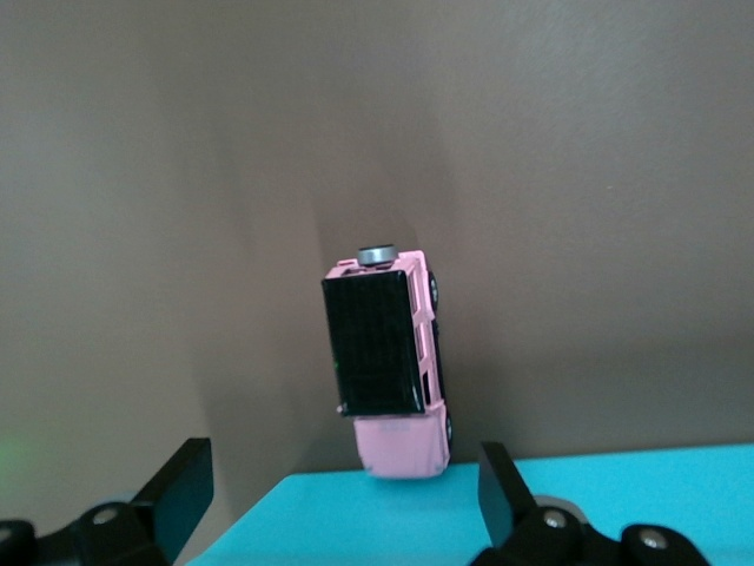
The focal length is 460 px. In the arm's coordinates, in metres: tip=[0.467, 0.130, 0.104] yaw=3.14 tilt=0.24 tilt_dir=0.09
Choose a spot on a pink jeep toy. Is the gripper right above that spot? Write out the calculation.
Pink jeep toy: at (387, 367)
Going straight down, the gripper lands at: (384, 392)
Offset right in the image ≈ 0.001 m
Offset up in the image ≈ 0.013 m
Image right, in the arm's axes = (cos(yaw), sin(yaw)) = (cos(3.14), sin(3.14)) = (-1.000, 0.002)
Image up, in the arm's axes = (-sin(yaw), cos(yaw)) = (-0.002, -1.000)
Move = offset right * image right + offset up * image up = 0.001 * (-1.000, 0.002) + 0.013 * (-0.002, -1.000) = (-0.001, -0.013) m
Goal = tip + move = (0.467, 0.130) + (-0.001, -0.013) = (0.466, 0.117) m
Length of the move = sqrt((-0.001)^2 + (-0.013)^2) = 0.013 m
Lined up (within 0.02 m)? 0.013 < 0.02, so yes
